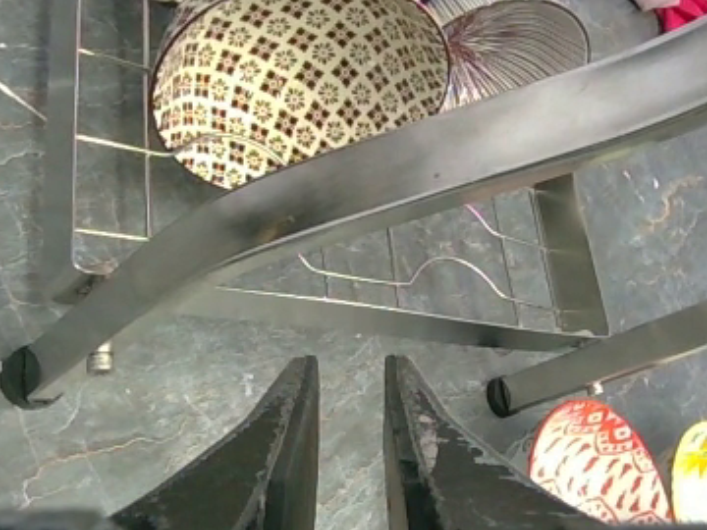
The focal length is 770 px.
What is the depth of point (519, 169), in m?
0.16
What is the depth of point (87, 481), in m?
0.28
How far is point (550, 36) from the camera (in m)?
0.38
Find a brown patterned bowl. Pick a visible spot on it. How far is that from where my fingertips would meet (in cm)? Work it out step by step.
Where the fingertips would meet: at (348, 372), depth ≈ 14.9 cm
Brown patterned bowl: at (299, 53), depth ≈ 29.1 cm
Forward = object depth - fingertip depth = 29.1 - 14.9 = 14.2 cm
Right of the fingertips ≈ -2.1 cm
Down from the fingertips ≈ -10.3 cm
Total distance = sqrt(forward^2 + right^2 + down^2) = sqrt(14.2^2 + (-2.1)^2 + (-10.3)^2) = 17.7 cm
